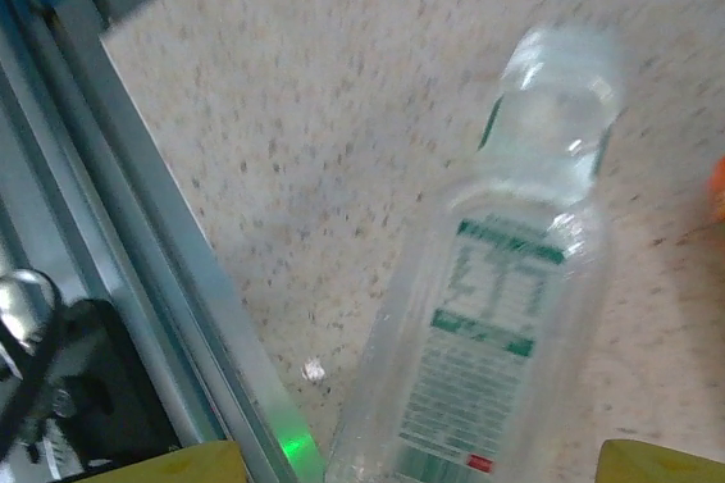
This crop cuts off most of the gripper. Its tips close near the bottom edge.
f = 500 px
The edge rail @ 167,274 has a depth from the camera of 231 mm.
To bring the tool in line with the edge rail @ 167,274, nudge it left.
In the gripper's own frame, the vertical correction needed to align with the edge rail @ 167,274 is 28 mm down.
